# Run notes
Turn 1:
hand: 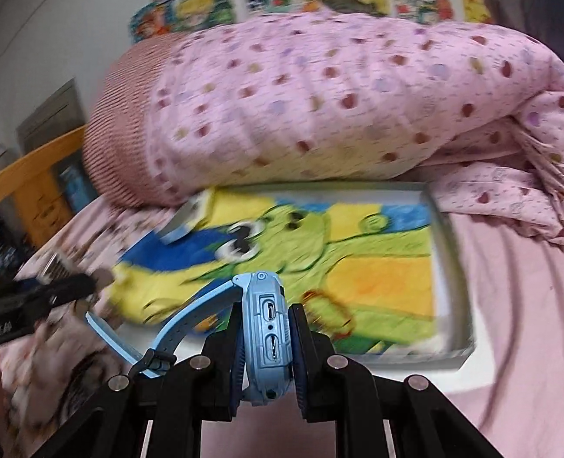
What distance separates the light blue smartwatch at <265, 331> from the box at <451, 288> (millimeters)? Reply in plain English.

The distance from the light blue smartwatch at <265, 331> to the box at <451, 288> is 202 millimetres.

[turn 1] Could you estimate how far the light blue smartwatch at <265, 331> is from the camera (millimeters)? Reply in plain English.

The distance between the lens and the light blue smartwatch at <265, 331> is 94 millimetres.

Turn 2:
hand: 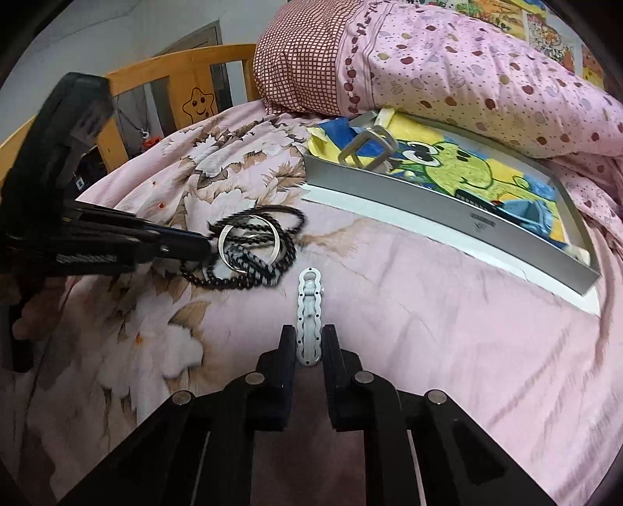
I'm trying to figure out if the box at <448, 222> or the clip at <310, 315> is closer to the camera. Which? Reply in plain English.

Measured from the camera, the closer of the box at <448, 222> and the clip at <310, 315> is the clip.

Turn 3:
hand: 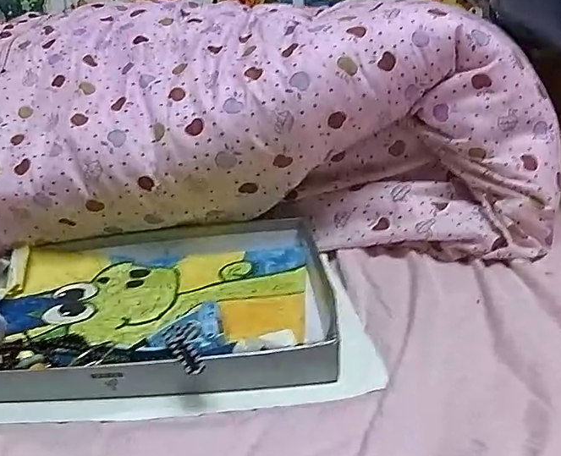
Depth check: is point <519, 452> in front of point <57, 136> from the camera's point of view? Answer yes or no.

Yes

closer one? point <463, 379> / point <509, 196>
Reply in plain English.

Looking at point <463, 379> and point <509, 196>, what sits nearer the lens is point <463, 379>.

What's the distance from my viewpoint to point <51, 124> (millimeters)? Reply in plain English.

Judging by eye, point <51, 124> is 523 millimetres from the camera.

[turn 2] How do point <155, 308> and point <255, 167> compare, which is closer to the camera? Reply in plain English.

Of point <155, 308> and point <255, 167>, the one in front from the camera's view is point <155, 308>.

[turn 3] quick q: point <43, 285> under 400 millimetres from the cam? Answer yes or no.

No

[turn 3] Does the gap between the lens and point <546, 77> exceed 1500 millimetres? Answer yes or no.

No

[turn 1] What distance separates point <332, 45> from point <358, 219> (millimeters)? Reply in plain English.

The real-world distance between point <332, 45> and point <358, 219> is approximately 232 millimetres.

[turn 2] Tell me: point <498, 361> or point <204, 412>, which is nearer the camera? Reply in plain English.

Of point <498, 361> and point <204, 412>, the shallower in depth is point <204, 412>.

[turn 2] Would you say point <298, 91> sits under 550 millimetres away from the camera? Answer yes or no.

Yes

